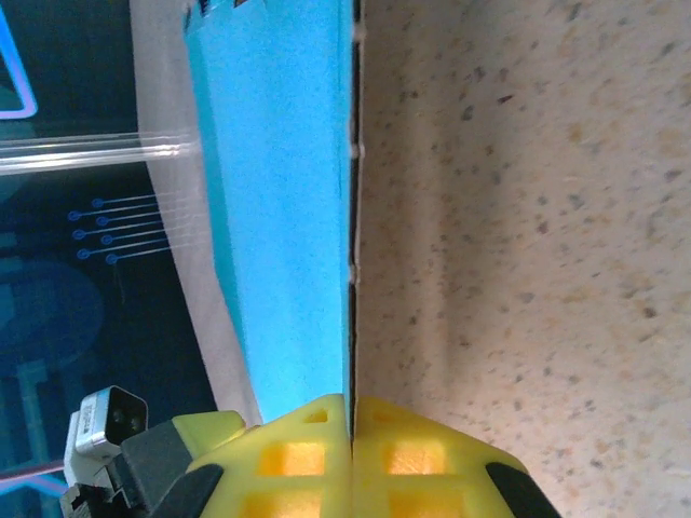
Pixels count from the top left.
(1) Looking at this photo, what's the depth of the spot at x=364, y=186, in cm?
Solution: 15.5
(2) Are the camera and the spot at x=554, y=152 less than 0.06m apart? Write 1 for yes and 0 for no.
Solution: 0
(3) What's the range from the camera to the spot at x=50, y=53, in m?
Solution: 0.585
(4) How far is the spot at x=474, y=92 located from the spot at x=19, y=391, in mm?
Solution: 736
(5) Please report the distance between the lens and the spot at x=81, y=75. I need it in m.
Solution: 0.632
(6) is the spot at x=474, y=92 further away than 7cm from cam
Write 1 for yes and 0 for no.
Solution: 1
